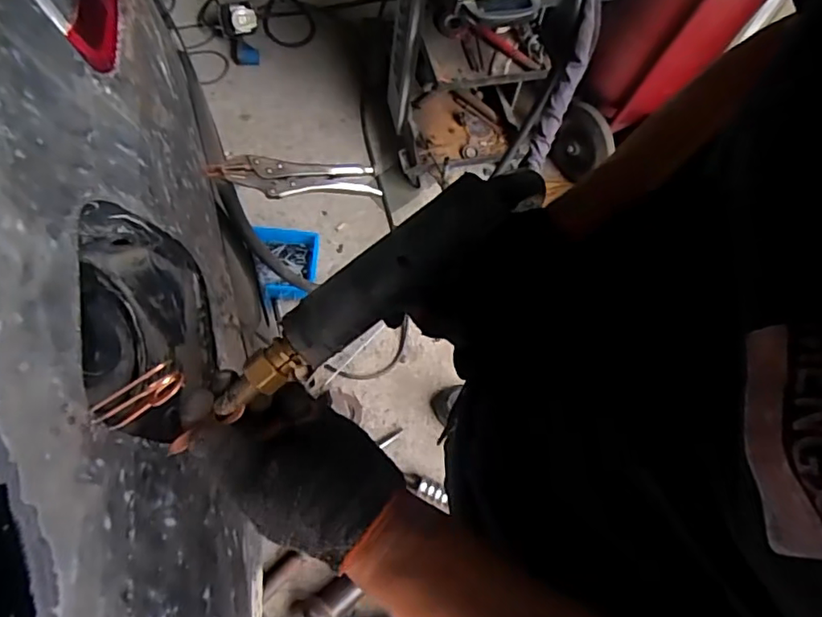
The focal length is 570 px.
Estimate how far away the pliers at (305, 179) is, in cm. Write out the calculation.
Opposite edges: (206, 171), (378, 187)
True span across the view ≈ 22.4 cm
Span in the image = √((378 - 206)² + (187 - 171)²) = 173 px
Depth = focal length · true span / span in the image = 570 · 22.4 / 173 = 73.8 cm
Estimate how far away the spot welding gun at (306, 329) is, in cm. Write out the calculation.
Opposite edges: (128, 432), (543, 180)
True span across the view ≈ 31.0 cm
Span in the image = √((543 - 128)² + (432 - 180)²) = 486 px
Depth = focal length · true span / span in the image = 570 · 31.0 / 486 = 36.4 cm
